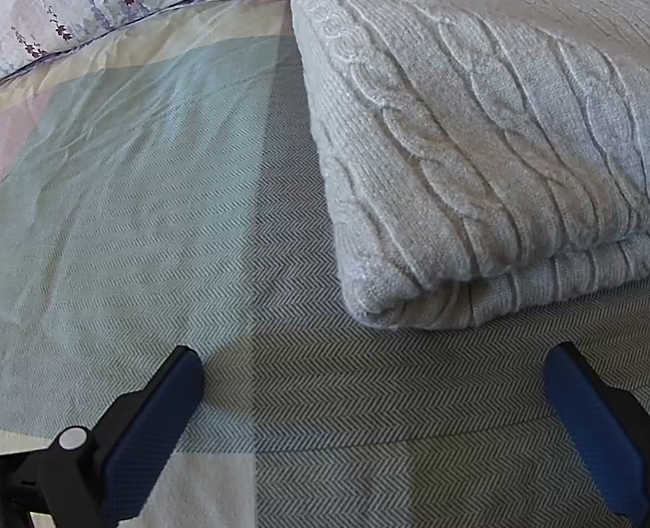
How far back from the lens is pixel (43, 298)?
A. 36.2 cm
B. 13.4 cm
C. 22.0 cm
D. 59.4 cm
B. 13.4 cm
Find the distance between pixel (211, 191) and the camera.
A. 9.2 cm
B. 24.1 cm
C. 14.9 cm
C. 14.9 cm
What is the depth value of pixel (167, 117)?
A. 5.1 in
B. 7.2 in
B. 7.2 in
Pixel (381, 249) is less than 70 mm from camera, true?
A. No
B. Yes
A. No
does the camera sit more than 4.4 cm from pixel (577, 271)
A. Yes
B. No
A. Yes
